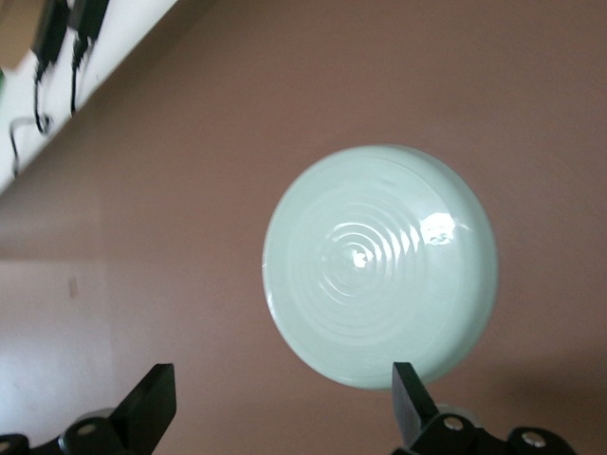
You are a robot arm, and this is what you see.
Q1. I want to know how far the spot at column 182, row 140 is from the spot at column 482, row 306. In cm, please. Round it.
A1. The real-world distance between the spot at column 182, row 140 and the spot at column 482, row 306 is approximately 34 centimetres.

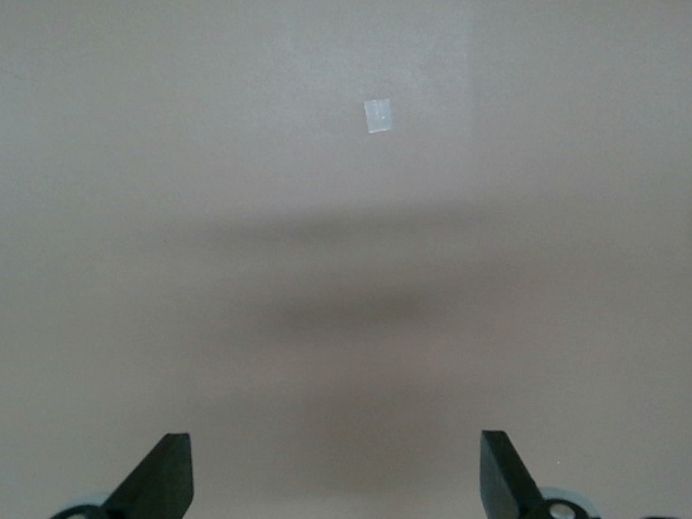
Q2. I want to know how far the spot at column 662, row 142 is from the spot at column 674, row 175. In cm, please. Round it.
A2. The real-world distance between the spot at column 662, row 142 and the spot at column 674, row 175 is approximately 4 centimetres.

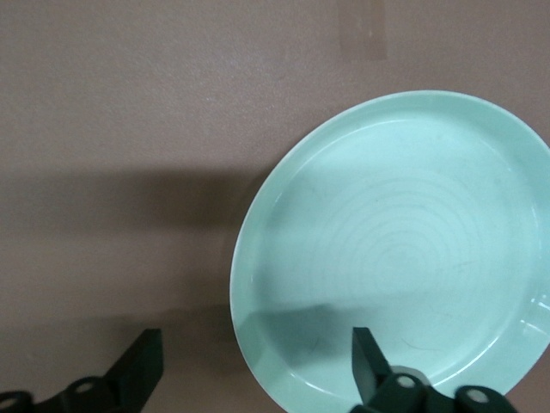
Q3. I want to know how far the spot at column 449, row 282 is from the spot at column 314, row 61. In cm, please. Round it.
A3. The real-world distance between the spot at column 449, row 282 and the spot at column 314, row 61 is approximately 14 centimetres.

